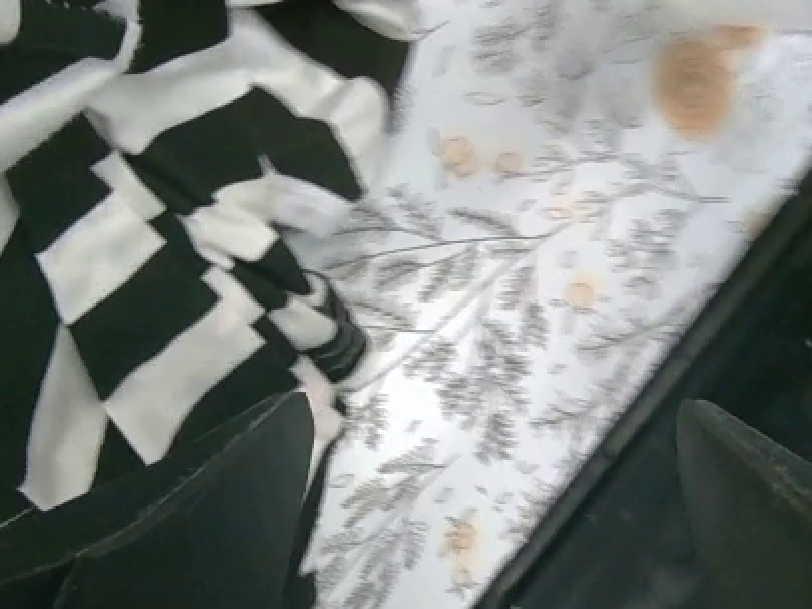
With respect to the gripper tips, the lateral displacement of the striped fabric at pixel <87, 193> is 85 millimeters to the left.
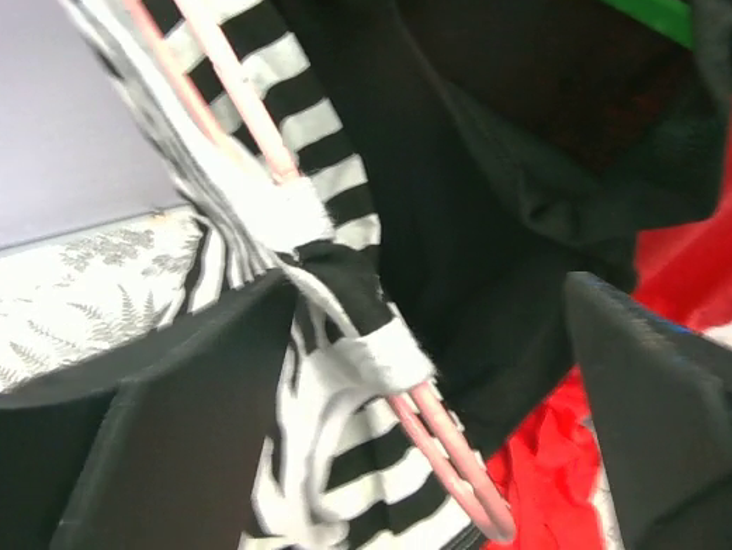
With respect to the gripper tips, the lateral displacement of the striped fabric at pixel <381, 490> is 30 millimeters to the left.
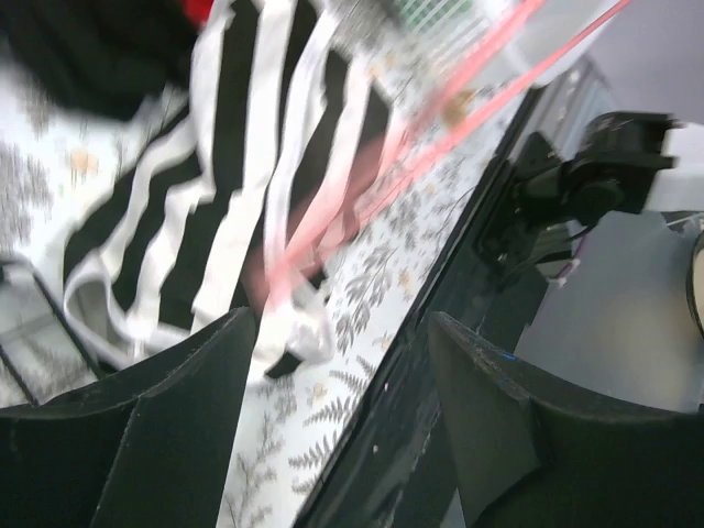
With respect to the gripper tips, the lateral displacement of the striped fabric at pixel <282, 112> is 38 millimeters to the left.
